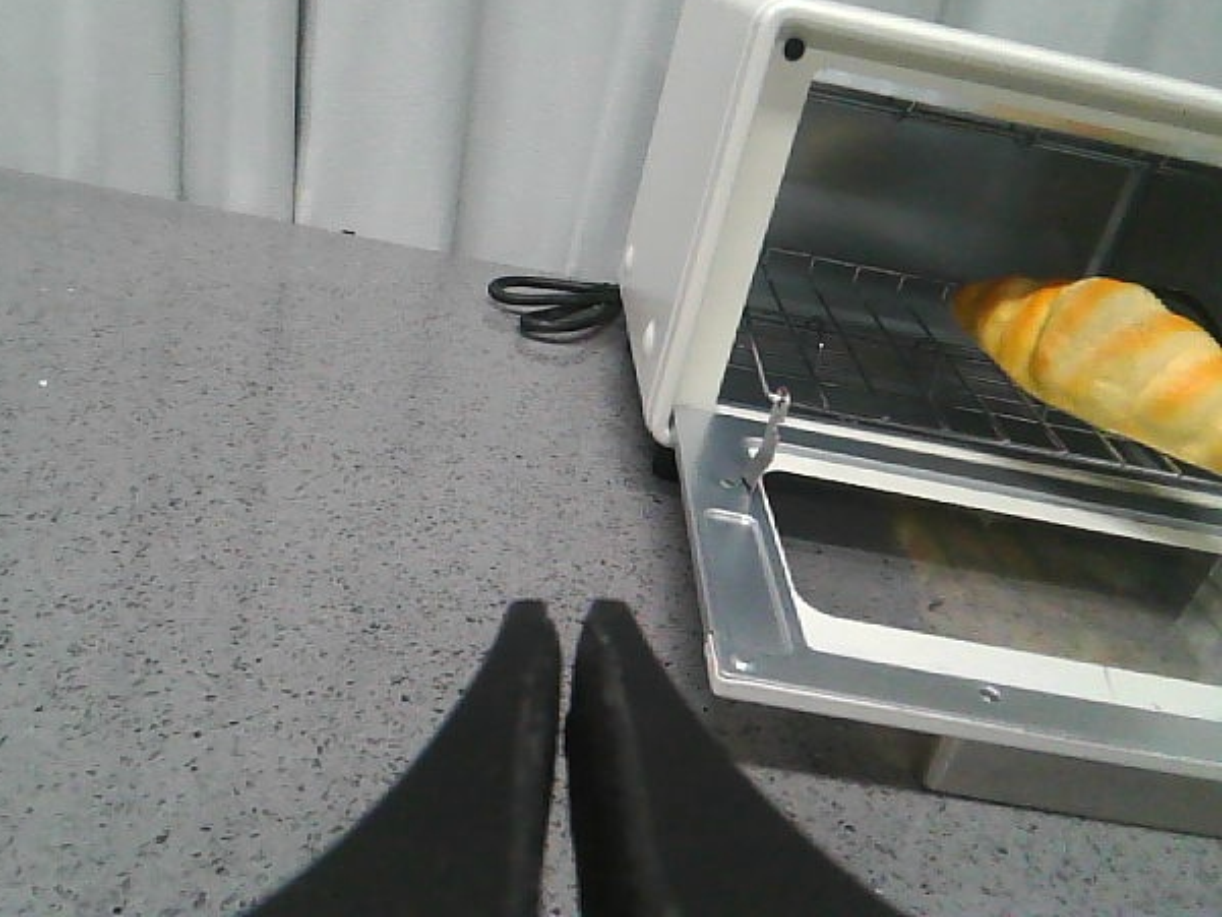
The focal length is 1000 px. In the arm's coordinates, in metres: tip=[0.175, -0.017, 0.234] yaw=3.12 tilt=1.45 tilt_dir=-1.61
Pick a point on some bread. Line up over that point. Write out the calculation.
Bread: pixel (1092, 346)
Going straight down, the gripper lands: below the picture
Offset right in the picture: about 0.216 m
Offset up in the picture: about 0.267 m
Picture right, in the arm's axes = (cos(yaw), sin(yaw)) = (cos(3.12), sin(3.12)) = (-1.000, 0.022)
Picture up, in the arm's axes = (-sin(yaw), cos(yaw)) = (-0.022, -1.000)
Move = offset right * picture right + offset up * picture up = 0.216 * (-1.000, 0.022) + 0.267 * (-0.022, -1.000) = (-0.222, -0.262) m
New position = tip + move = (0.175, -0.017) + (-0.222, -0.262) = (-0.047, -0.279) m
Length of the move = sqrt((-0.222)^2 + (-0.262)^2) = 0.343 m
Lined up already (within 0.02 m)? 0.343 >= 0.02, so no
